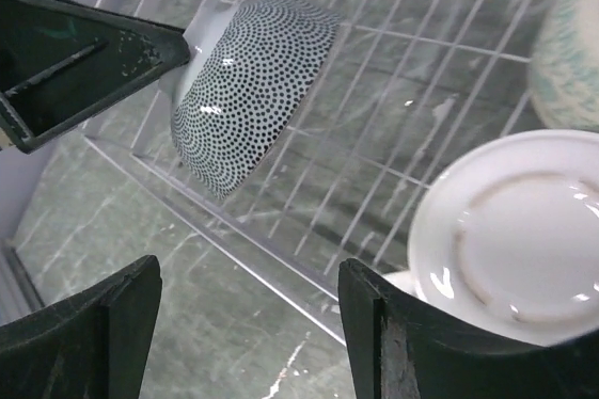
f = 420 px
(1) To find the patterned bowl near (564,64) in a copy of this photo rotated 180 degrees, should you look on the left or right?
A) right B) left
Solution: B
(2) If the photo were rotated a quarter turn clockwise, would the dish rack near (420,83) end up nearer the top or bottom?
A) top B) bottom
Solution: B
